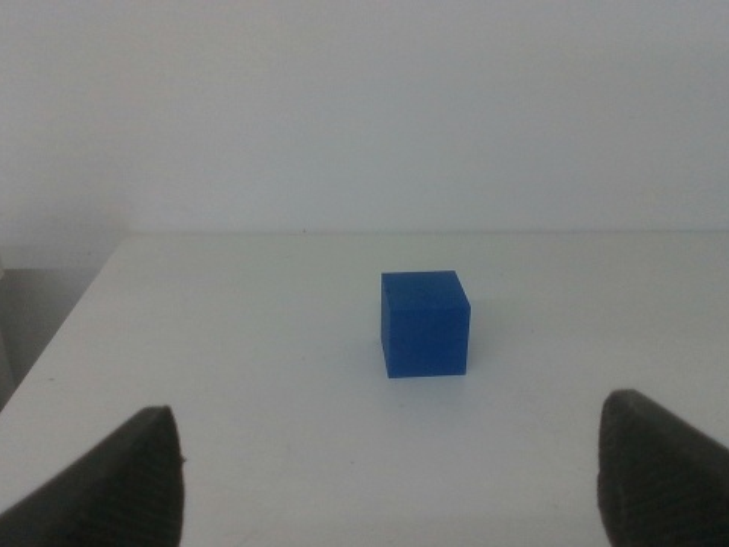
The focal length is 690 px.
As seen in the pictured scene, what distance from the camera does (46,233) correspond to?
65.8 centimetres

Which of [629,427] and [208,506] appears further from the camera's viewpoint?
[208,506]

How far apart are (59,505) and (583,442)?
0.339 m

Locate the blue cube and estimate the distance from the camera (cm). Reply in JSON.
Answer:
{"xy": [426, 322], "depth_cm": 41.5}

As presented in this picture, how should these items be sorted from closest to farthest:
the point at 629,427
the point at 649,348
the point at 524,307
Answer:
1. the point at 629,427
2. the point at 649,348
3. the point at 524,307

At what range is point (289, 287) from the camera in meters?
0.553

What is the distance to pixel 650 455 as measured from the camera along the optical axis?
0.097m

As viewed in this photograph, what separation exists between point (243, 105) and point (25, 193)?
222 millimetres

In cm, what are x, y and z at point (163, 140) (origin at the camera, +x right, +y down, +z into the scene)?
(-17.8, -11.8, 61.6)

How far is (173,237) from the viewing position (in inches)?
25.80

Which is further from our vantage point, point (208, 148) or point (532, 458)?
point (208, 148)

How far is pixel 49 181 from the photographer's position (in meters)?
0.635

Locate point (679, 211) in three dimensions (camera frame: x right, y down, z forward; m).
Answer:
(0.294, -0.057, 0.637)

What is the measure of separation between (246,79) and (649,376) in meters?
0.396

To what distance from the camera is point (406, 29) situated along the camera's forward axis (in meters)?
0.571

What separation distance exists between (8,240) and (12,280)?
42 millimetres

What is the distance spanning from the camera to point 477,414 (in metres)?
0.404

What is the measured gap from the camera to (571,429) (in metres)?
0.389
